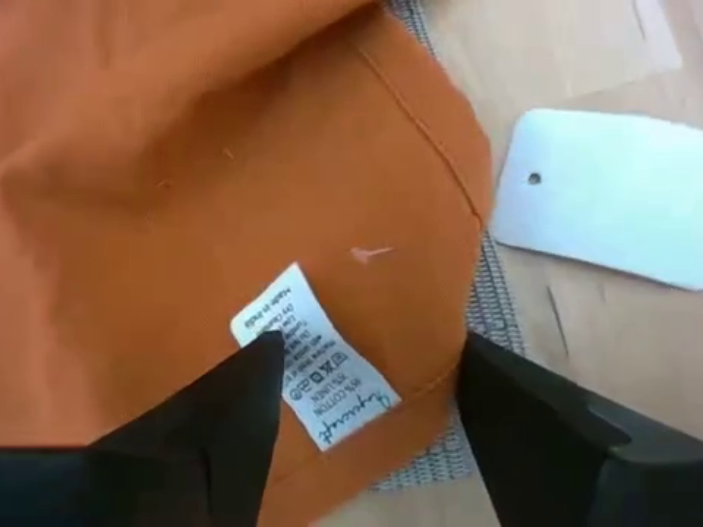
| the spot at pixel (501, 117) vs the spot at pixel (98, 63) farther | the spot at pixel (98, 63) |
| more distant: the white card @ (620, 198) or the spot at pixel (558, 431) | the white card @ (620, 198) |
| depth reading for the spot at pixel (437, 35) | 5.1 inches |
